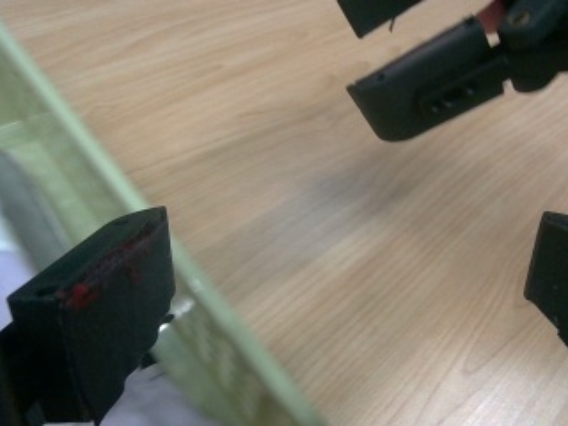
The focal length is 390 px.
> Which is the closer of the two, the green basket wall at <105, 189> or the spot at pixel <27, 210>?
The green basket wall at <105, 189>
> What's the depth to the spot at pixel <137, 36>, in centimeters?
33.7 cm
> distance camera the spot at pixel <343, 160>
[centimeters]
27.8 cm
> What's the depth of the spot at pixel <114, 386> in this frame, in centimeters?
6.9 cm
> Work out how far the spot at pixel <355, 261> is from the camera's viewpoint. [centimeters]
23.1 cm
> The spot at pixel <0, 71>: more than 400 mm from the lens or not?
No
